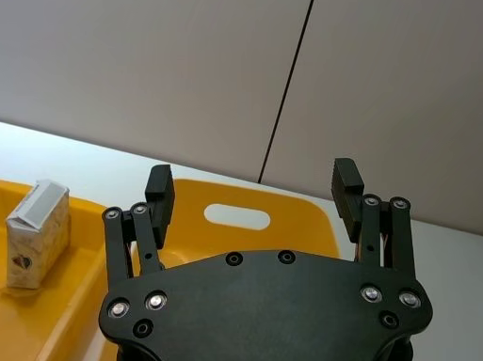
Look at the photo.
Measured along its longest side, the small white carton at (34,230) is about 0.12 m.
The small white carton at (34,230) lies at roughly 0.34 m from the camera.
